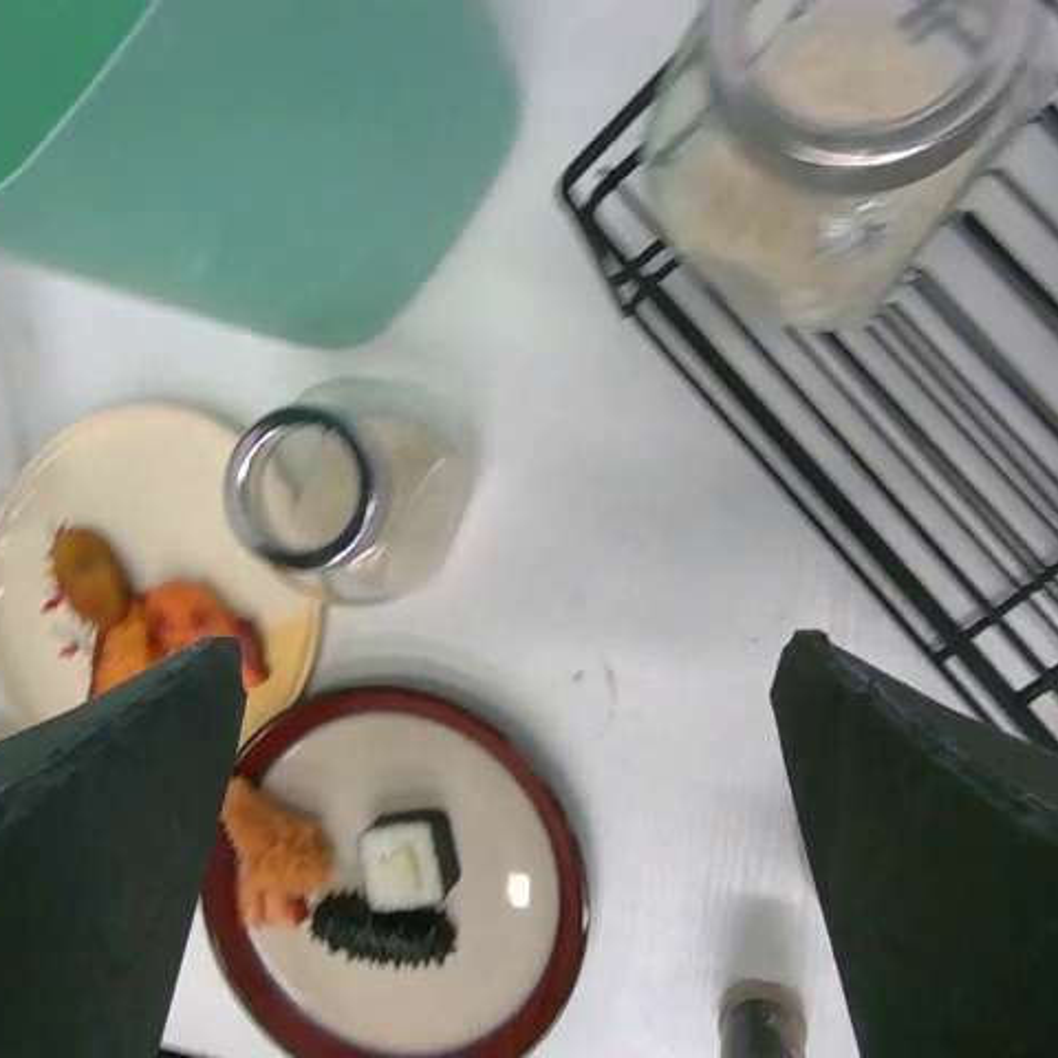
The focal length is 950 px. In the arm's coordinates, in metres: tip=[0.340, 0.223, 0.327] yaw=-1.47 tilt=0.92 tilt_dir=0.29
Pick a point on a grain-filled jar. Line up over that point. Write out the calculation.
Grain-filled jar: pixel (840, 133)
Where the gripper would land: (679, 586)
Offset right in the image ~ 0.056 m
Offset up in the image ~ 0.103 m
Image right, in the arm's axes = (cos(yaw), sin(yaw)) = (cos(-1.47), sin(-1.47)) = (0.101, -0.995)
Image up, in the arm's axes = (-sin(yaw), cos(yaw)) = (0.995, 0.101)
Move = offset right * image right + offset up * image up = 0.056 * (0.101, -0.995) + 0.103 * (0.995, 0.101) = (0.108, -0.045) m
Target = tip + move = (0.340, 0.223) + (0.108, -0.045) = (0.448, 0.178) m
Distance to move = sqrt(0.108**2 + (-0.045)**2) = 0.117 m
Already lined up (within 0.02 m)? 0.117 >= 0.02, so no
